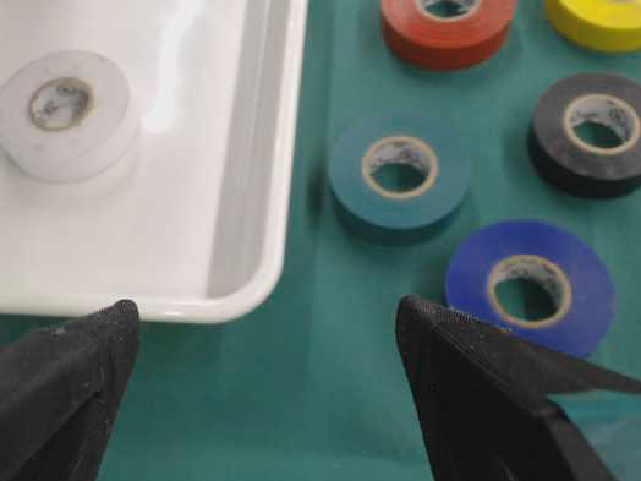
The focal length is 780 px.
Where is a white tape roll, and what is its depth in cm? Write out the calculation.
Pixel: (64, 116)
Edge pixels: (11, 158), (123, 74)
Size in pixels = sqrt((123 - 11)^2 + (158 - 74)^2) = 140 px
Actual size: about 7.5 cm
Distance from the camera = focal length * actual size / size in pixels = 780 * 7.5 / 140 = 41.8 cm
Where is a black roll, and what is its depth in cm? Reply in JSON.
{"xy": [611, 100], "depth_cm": 39.2}
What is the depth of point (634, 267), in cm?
37.0
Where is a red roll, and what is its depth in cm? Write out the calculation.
Pixel: (431, 42)
Edge pixels: (384, 35), (507, 35)
Size in pixels = 507 - 384 = 123 px
Actual size: about 6.6 cm
Distance from the camera = focal length * actual size / size in pixels = 780 * 6.6 / 123 = 41.9 cm
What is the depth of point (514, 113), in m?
0.41
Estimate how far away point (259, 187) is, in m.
0.38
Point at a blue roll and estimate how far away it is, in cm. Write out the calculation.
Pixel: (513, 250)
Edge pixels: (457, 249), (613, 312)
Size in pixels = sqrt((613 - 457)^2 + (312 - 249)^2) = 168 px
Actual size: about 7.3 cm
Distance from the camera = focal length * actual size / size in pixels = 780 * 7.3 / 168 = 33.9 cm
